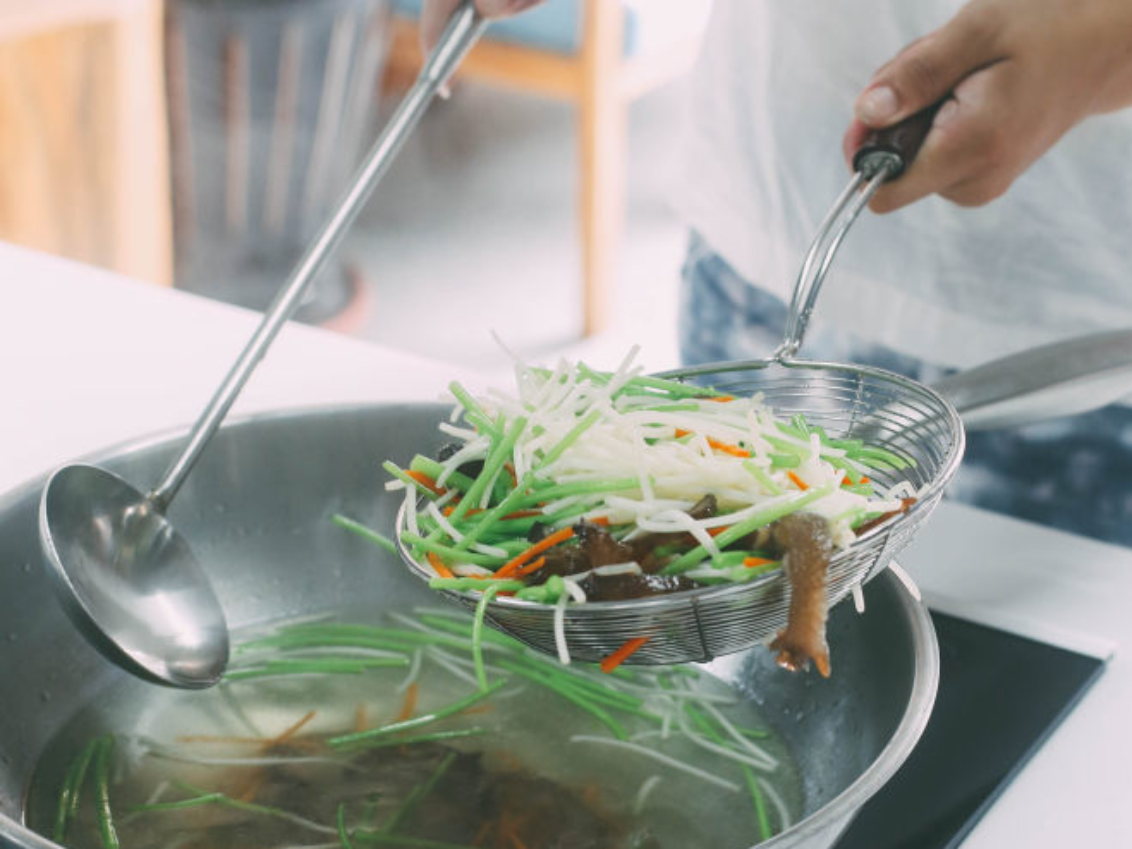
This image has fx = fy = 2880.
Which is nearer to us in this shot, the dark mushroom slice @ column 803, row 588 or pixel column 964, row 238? It's the dark mushroom slice @ column 803, row 588.
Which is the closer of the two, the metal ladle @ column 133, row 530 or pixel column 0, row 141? The metal ladle @ column 133, row 530 is closest.
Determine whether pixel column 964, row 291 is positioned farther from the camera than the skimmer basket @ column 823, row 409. Yes
